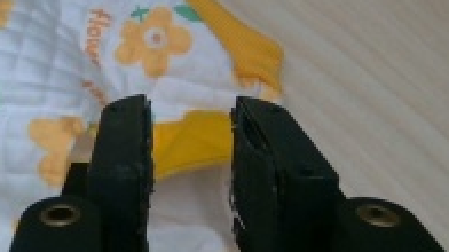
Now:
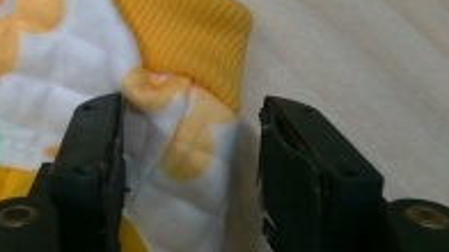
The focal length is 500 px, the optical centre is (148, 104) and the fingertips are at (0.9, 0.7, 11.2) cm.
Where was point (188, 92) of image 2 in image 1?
[260, 84]
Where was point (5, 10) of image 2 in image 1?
[161, 44]
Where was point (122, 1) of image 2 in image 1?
[222, 39]
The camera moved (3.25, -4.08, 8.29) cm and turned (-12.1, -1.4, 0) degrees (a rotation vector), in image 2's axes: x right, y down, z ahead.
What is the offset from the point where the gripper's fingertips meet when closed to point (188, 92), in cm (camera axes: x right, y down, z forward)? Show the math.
Same point in image 1: (260, 84)
Lens distortion: small
With the camera's turn undone = (260, 84) rotated by (12.1, 1.4, 0) degrees = (277, -25)
Shift in y = -25 - 92 = -117 px
Pixels from centre = -25 - 104 = -129 px
Depth = (focal length × move down - pixels from centre × move ahead) / shift = (500 × (-4.08) - (-129) × 8.29) / (-117) = (-2040 - (-1069.41)) / (-117) = -970.59 / (-117) = 8.3 cm
Right of the camera = (x - centre x) × depth / focal length = (188 - 148) × 8.3 / 500 = 0.7 cm
Down from the camera = (y - centre y) × depth / focal length = (92 - 104) × 8.3 / 500 = -0.2 cm
Offset = (right, down, depth) - fingertips = (0.7, -0.2, 8.3) - (0.9, 0.7, 11.2) = (-0.2, -0.9, -2.9) cm
Between the fingers? maybe
